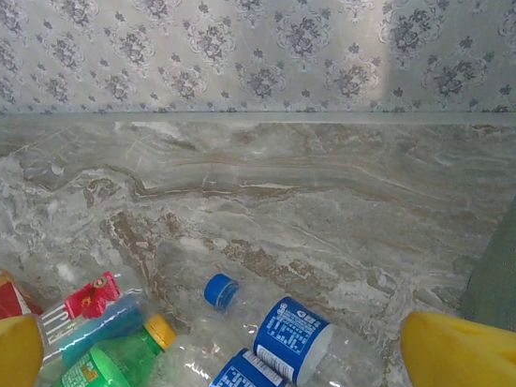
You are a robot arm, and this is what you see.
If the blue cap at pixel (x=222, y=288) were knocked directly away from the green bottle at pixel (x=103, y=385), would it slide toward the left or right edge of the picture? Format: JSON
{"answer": "right"}
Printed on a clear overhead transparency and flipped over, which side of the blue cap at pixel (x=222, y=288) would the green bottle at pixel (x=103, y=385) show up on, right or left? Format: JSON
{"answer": "right"}
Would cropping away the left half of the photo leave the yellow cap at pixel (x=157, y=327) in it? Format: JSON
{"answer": "no"}
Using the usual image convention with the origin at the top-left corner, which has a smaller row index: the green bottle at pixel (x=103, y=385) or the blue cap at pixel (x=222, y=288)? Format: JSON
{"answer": "the blue cap"}
